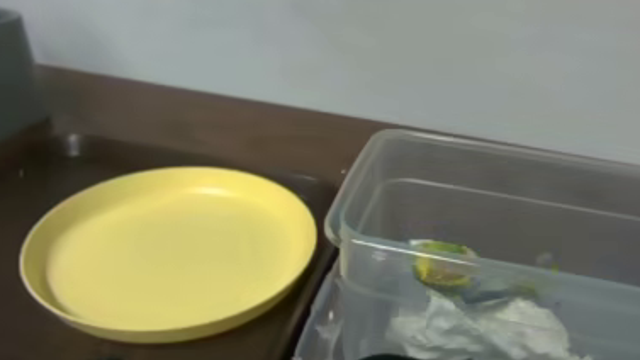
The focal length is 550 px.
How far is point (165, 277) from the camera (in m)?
0.36
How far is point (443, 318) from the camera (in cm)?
27.6
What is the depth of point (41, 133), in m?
0.53
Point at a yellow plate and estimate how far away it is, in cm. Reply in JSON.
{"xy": [167, 253], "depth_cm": 37.9}
